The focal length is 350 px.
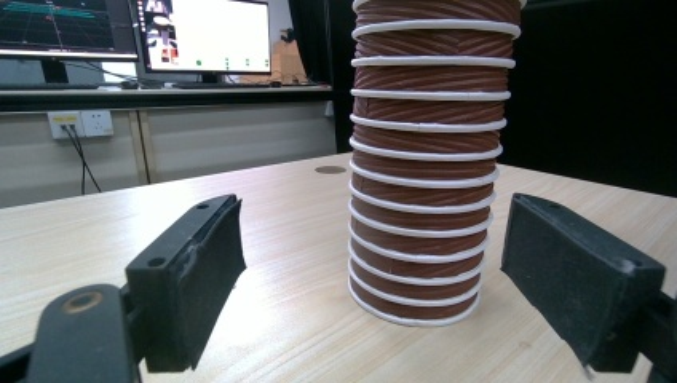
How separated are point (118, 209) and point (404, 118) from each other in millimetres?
346

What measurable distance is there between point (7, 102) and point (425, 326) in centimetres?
135.6

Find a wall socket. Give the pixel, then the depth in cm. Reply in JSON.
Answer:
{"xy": [85, 122], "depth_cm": 117.1}

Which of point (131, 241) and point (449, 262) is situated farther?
point (131, 241)

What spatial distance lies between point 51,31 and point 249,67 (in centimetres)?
79.6

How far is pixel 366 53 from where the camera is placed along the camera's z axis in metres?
0.177

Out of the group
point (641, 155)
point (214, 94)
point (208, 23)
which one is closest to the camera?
point (641, 155)

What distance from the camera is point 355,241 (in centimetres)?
21.5

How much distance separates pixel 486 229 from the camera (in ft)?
0.648

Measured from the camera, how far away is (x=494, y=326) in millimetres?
198

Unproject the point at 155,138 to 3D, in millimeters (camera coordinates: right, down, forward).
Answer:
(-710, -209, 1338)

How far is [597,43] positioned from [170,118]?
1.347 metres

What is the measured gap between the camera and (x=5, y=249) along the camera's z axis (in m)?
0.286

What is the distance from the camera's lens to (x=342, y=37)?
1402 millimetres

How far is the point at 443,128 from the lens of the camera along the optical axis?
163 millimetres

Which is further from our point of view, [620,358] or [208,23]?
[208,23]

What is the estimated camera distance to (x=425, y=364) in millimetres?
171

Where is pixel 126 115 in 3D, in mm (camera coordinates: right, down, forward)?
(-777, -280, 1262)
